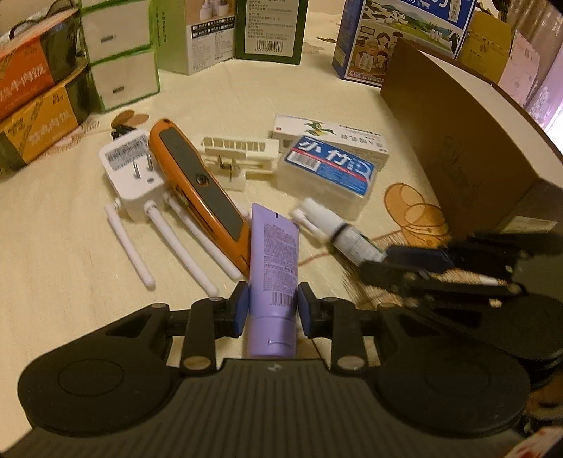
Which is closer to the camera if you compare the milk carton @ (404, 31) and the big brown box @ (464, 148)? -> The big brown box is closer.
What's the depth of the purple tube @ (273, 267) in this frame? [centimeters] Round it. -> That's 16 cm.
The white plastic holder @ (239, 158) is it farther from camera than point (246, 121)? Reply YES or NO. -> NO
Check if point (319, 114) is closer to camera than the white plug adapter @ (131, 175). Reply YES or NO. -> NO
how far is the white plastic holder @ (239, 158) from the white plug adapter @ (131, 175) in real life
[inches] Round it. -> Best guess: 4 in.
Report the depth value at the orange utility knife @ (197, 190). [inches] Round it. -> 7 in or so.
